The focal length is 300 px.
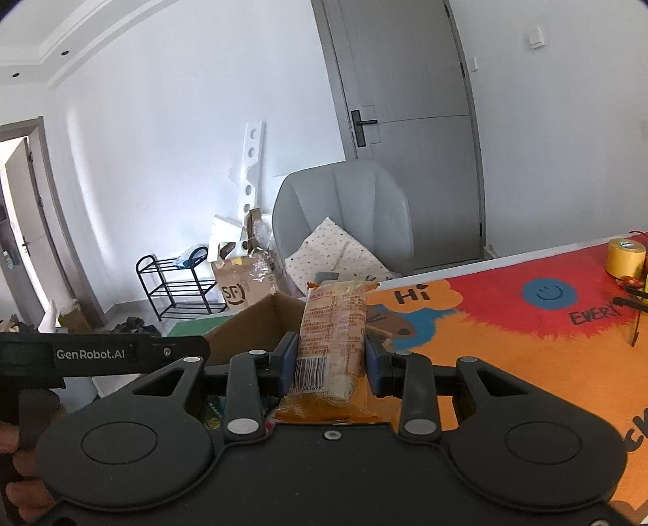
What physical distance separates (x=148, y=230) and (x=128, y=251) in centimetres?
31.7

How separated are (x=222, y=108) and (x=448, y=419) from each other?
2.012 m

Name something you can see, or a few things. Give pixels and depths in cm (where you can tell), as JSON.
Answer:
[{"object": "table mat", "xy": [506, 364]}, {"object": "orange snack packet", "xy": [332, 344], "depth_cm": 12.6}]

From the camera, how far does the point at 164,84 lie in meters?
1.568

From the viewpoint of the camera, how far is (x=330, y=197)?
1.073 metres

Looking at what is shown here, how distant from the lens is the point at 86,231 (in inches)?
78.89

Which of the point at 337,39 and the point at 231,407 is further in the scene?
the point at 337,39

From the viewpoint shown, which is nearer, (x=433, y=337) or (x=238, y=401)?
(x=238, y=401)

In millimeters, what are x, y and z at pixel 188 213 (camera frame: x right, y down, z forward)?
(-1030, -379, 1945)

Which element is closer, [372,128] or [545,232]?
[545,232]

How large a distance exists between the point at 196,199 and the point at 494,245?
6.716ft

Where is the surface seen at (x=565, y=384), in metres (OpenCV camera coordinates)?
(0.244, 0.124, 0.231)

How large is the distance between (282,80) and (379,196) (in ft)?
3.867

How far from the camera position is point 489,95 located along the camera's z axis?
1357mm

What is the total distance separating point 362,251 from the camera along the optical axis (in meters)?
1.027

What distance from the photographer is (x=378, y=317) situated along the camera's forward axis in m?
0.429

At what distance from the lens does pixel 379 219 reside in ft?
3.390

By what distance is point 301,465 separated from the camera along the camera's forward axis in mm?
46
